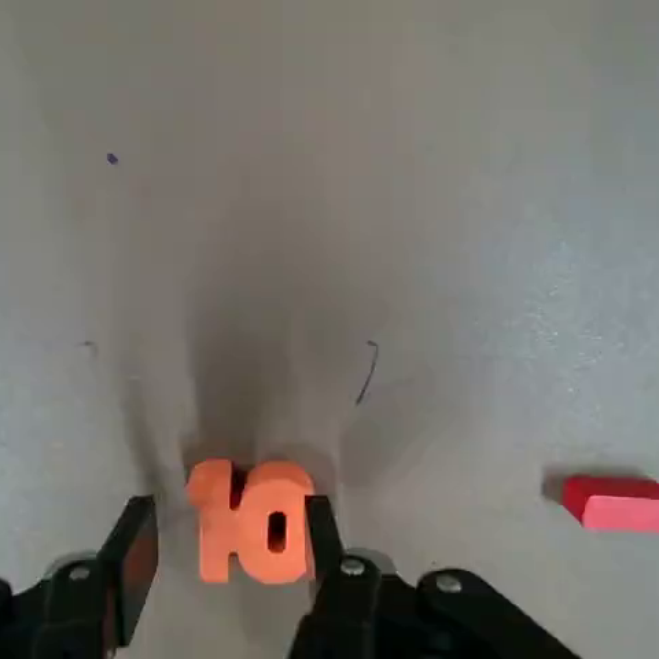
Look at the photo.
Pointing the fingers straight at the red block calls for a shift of 0.12 m right and 0.00 m up.
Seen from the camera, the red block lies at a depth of 0.16 m.
